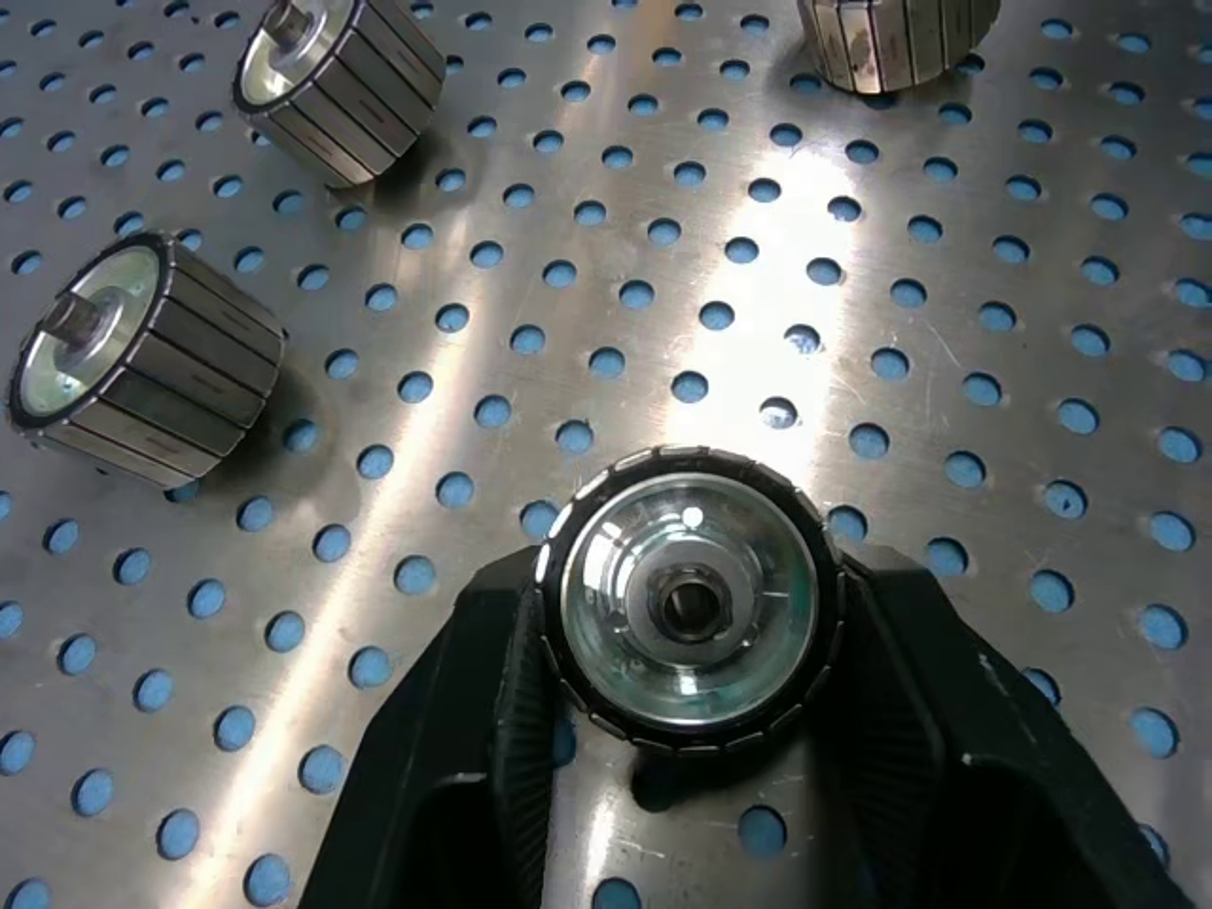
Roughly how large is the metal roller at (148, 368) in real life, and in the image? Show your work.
True size: about 3.3 cm
Opposite edges: (86, 453), (217, 275)
Size in the image = sqrt((217 - 86)^2 + (453 - 275)^2) = 221 px
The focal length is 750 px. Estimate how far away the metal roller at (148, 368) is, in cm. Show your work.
Distance from the camera = focal length * true size / size in the image = 750 * 3.3 / 221 = 11.2 cm
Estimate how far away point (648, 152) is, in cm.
14.5
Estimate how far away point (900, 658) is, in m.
0.08
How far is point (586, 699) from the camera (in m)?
0.10
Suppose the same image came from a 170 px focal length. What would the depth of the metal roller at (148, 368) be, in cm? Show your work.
Distance from the camera = focal length * true size / size in the image = 170 * 3.3 / 221 = 2.5 cm
